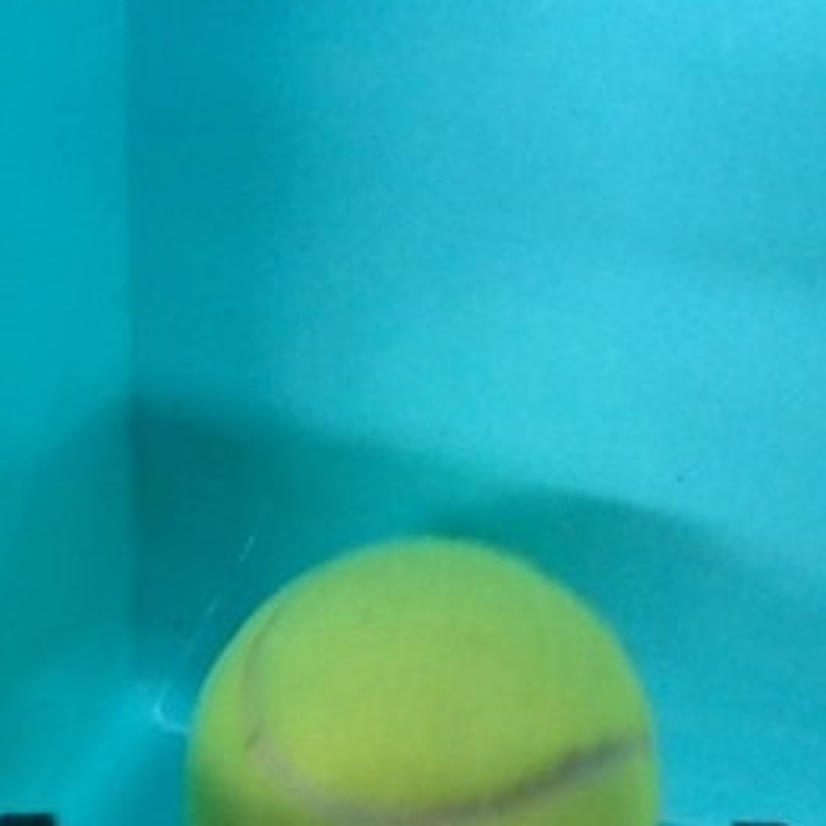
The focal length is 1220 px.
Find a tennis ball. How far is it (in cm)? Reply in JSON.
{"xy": [424, 773], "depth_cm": 16.3}
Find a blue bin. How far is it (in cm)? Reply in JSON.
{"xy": [824, 156], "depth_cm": 17.4}
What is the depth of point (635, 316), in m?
0.189
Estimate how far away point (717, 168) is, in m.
0.177
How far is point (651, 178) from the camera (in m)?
0.179
